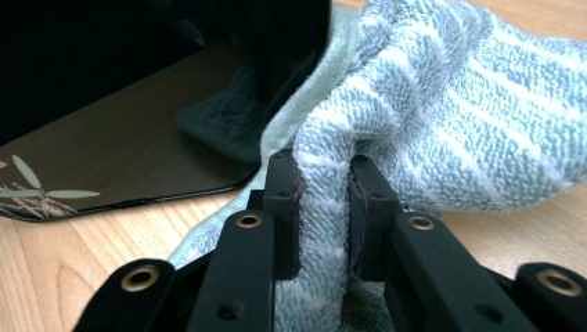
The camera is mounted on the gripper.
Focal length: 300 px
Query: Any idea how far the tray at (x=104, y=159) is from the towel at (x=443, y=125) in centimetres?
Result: 15.1
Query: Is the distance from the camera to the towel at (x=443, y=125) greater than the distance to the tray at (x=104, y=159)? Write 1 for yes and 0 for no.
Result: 0
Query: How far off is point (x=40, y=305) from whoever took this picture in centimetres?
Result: 12.0
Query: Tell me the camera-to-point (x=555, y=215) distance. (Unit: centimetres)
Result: 10.4
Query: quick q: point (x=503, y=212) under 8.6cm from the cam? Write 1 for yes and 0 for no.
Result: 0
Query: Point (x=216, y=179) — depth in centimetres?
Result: 13.5
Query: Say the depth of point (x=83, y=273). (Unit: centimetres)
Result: 12.4
